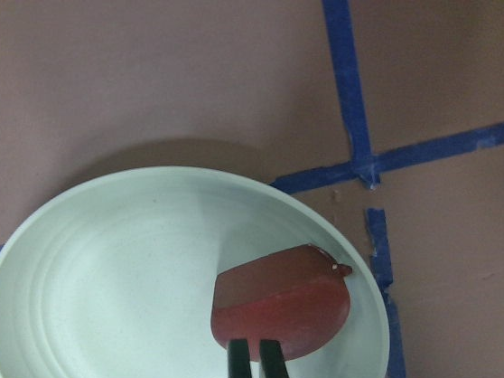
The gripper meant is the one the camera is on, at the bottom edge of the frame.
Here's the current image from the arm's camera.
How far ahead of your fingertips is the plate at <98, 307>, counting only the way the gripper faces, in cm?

Approx. 6.4 cm.

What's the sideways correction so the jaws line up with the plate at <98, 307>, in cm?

Probably 7.8 cm to the left.

